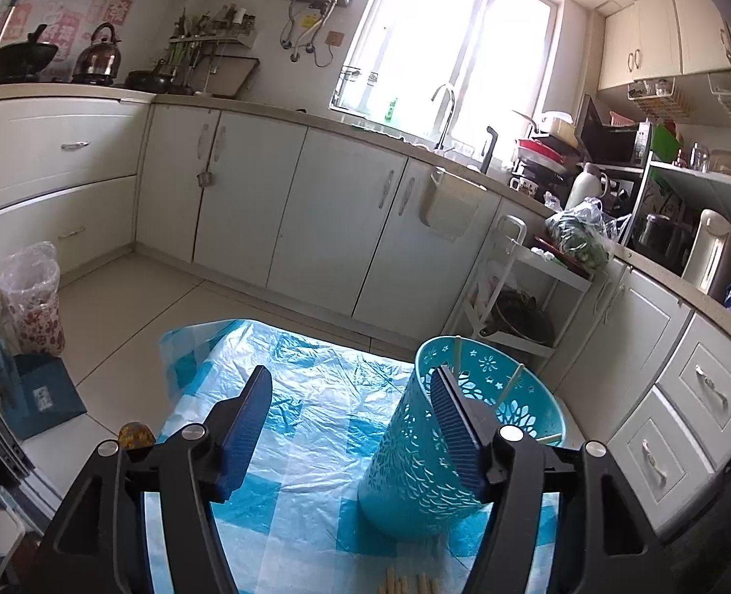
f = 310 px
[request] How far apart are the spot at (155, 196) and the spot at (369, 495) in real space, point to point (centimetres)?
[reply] Roughly 140.4 cm
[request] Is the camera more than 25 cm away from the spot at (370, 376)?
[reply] Yes
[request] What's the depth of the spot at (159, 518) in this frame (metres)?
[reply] Roughly 0.151 m
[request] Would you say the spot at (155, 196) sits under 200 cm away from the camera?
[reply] Yes
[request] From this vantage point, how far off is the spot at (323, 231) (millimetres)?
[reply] Roughly 1124 mm
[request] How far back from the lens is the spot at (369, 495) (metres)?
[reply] Roughly 0.229 m
